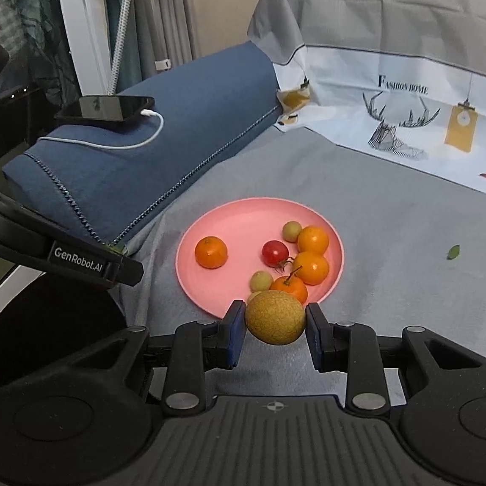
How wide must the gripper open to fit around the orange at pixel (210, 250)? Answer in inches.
About 1.5 inches
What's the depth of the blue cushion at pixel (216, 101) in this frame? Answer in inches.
About 19.6 inches
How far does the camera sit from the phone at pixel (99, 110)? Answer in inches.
About 14.6 inches
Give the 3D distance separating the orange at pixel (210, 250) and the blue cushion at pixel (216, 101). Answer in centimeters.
About 28.0 centimeters
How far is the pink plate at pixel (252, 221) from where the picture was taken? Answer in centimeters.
About 43.2 centimeters
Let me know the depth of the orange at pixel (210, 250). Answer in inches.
About 14.4 inches
